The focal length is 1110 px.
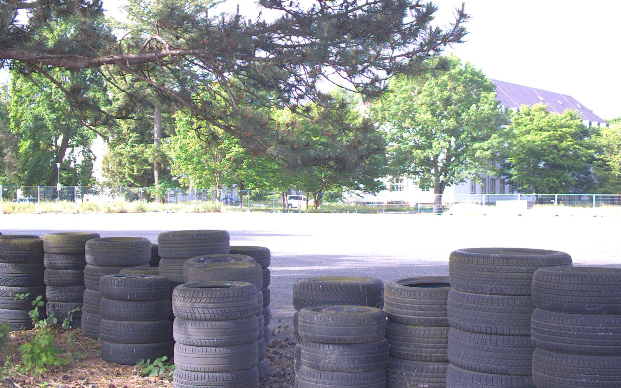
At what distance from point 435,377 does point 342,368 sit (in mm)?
621

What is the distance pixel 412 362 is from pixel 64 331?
5.14 metres

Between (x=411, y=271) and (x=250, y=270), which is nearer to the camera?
(x=250, y=270)

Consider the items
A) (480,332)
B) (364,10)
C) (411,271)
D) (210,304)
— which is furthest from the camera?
(411,271)

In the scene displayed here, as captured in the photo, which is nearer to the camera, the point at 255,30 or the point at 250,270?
the point at 250,270

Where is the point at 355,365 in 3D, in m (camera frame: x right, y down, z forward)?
(0.29, 1.09, 6.91)

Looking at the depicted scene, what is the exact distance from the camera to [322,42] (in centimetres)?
997

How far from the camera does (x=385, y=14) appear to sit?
11103 mm

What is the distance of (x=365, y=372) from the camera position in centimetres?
693

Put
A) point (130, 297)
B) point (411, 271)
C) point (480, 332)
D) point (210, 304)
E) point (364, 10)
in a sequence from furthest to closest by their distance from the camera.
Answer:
point (411, 271) → point (364, 10) → point (130, 297) → point (210, 304) → point (480, 332)

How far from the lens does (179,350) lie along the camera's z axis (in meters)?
9.56

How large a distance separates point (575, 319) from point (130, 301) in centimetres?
445

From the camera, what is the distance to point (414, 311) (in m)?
7.13

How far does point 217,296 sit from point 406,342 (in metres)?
1.51

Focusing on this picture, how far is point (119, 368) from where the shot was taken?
932 centimetres

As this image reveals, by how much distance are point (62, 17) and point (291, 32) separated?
9.36 ft

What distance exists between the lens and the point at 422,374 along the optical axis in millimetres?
7110

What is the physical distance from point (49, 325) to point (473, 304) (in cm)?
607

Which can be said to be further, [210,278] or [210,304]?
[210,278]

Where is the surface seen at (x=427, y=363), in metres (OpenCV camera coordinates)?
(0.76, 1.10, 7.06)

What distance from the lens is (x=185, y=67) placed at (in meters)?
11.2

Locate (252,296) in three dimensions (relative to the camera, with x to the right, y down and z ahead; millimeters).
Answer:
(-402, 762, 8002)

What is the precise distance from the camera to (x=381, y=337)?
692 centimetres
